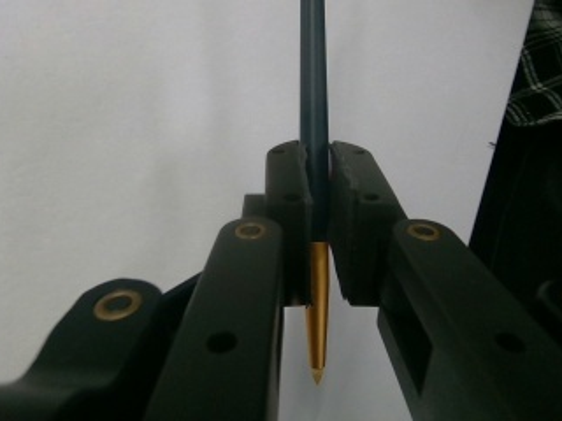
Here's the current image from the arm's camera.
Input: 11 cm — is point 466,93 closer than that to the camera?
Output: Nope
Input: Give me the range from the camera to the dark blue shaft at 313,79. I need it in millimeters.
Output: Roughly 120 mm
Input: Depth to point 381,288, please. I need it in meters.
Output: Roughly 0.088 m
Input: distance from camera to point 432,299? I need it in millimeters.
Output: Roughly 62 mm
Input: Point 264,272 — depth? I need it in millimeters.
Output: Roughly 69 mm
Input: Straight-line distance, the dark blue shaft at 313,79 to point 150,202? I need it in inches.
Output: Roughly 3.4 in
